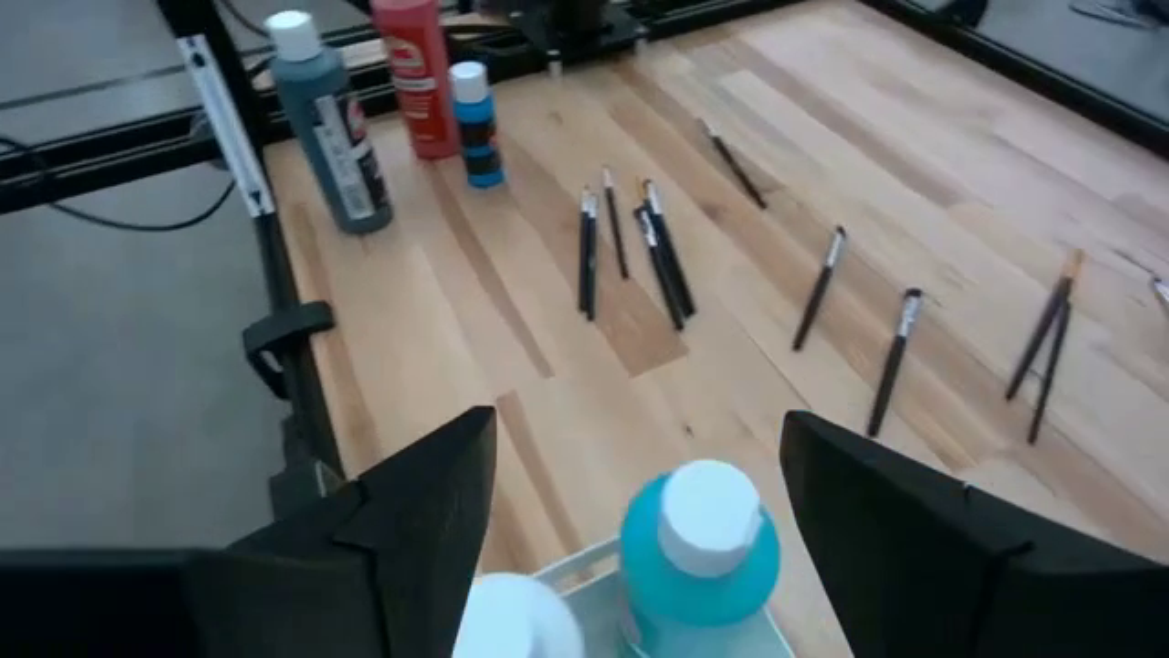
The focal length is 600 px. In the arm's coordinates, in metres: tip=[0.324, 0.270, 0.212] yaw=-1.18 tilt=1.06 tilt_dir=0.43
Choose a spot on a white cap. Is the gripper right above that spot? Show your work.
White cap: pixel (700, 545)
Spot straight below the gripper: (639, 582)
Offset right in the image ≈ 0.015 m
Offset up in the image ≈ 0.000 m
Image right, in the arm's axes = (cos(yaw), sin(yaw)) = (cos(-1.18), sin(-1.18)) = (0.381, -0.925)
Image up, in the arm's axes = (-sin(yaw), cos(yaw)) = (0.925, 0.381)
Move = offset right × image right + offset up × image up = 0.015 × (0.381, -0.925) + 0.000 × (0.925, 0.381) = (0.006, -0.014) m
Target = tip + move = (0.324, 0.270) + (0.006, -0.014) = (0.330, 0.256) m
Distance to move = √(0.006² + (-0.014)²) = 0.015 m
Lined up (within 0.02 m)? 0.015 < 0.02, so yes
